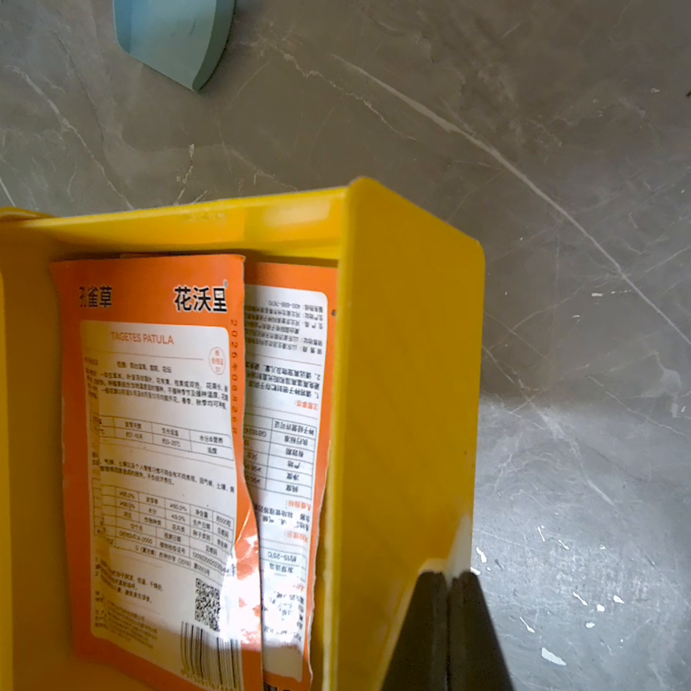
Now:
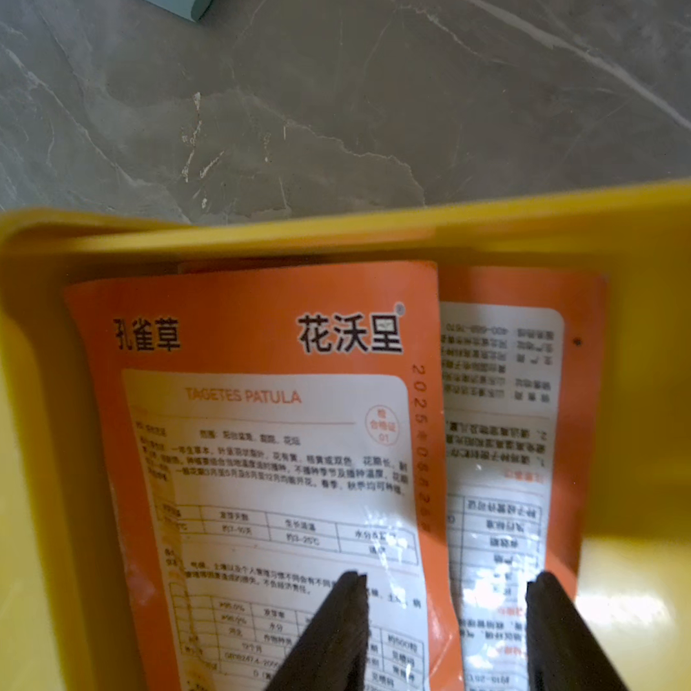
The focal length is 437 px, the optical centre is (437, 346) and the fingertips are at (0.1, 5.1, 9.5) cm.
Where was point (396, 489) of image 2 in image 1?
[223, 405]
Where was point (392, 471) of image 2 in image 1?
[221, 392]
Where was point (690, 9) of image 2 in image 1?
[541, 112]
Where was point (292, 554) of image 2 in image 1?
[164, 454]
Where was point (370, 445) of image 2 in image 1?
[210, 375]
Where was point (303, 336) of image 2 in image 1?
[176, 299]
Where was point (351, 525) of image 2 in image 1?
[198, 431]
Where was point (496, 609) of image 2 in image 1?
[287, 502]
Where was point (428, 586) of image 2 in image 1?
[237, 476]
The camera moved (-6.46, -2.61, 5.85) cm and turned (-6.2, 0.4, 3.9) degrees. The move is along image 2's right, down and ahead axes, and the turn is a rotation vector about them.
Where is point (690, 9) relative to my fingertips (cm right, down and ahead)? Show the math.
Match in image 1: (541, 112)
Lens distortion: small
With the camera's turn undone = (541, 112) rotated by (6.2, -0.4, -3.9) degrees = (526, 41)
Parallax in x = 526 − 690 = -164 px
Pixels from centre = 526 − 437 = 89 px
Depth = (focal length × move right − pixels from centre × move ahead) ÷ parallax = (437 × (-6.46) − 89 × 5.85) ÷ (-164) = (-2823.02 − 520.65) ÷ (-164) = -3343.67 ÷ (-164) = 20.4 cm
Right of the camera ≈ 11.8 cm
Down from the camera ≈ -14.8 cm
From the fingertips = (right, down, depth) − fingertips = (11.8, -14.8, 20.4) − (0.1, 5.1, 9.5) = (11.7, -19.9, 10.9) cm
If I closed now, would that point be between the fingertips? no
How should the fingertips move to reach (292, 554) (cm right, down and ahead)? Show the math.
Match in image 1: (164, 454)
Lens distortion: small
With the camera's turn undone = (164, 454) rotated by (6.2, -0.4, -3.9) degrees = (172, 423)
Parallax in y = 423 − 554 = -131 px
Pixels from centre = 423 − 346 = 77 px
Depth = (focal length × move down − pixels from centre × move ahead) ÷ parallax = (437 × (-2.61) − 77 × 5.85) ÷ (-131) = (-1140.57 − 450.45) ÷ (-131) = -1591.02 ÷ (-131) = 12.1 cm
Right of the camera ≈ -4.0 cm
Down from the camera ≈ 5.4 cm
From the fingertips = (right, down, depth) − fingertips = (-4.0, 5.4, 12.1) − (0.1, 5.1, 9.5) = (-4.1, 0.3, 2.6) cm
If I closed now, would that point be between the fingertips? no
